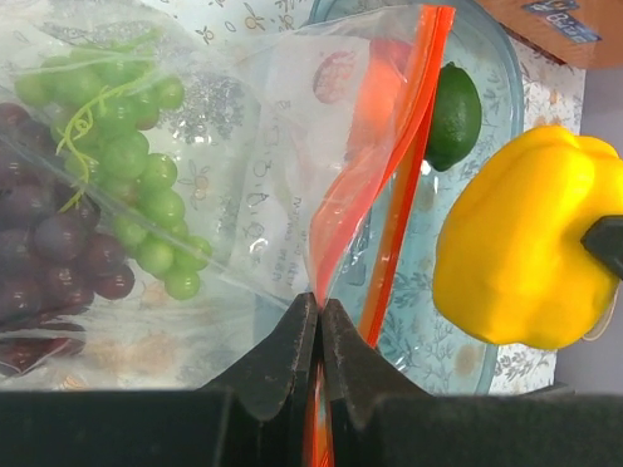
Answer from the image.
Q: Okay, the spot at pixel [280, 387] versus the spot at pixel [452, 151]: which one's closer to the camera?
A: the spot at pixel [280, 387]
Q: How far off is the spot at pixel [278, 342] from whoever took this picture, in cm?
A: ~10.2 centimetres
Q: In the actual world, the spot at pixel [280, 387] is how far from the spot at pixel [278, 342], in cm?
A: ~2.4 centimetres
Q: Where along the depth axis is the spot at pixel [474, 286], counting from the camera, in cm?
A: ~19.6 centimetres
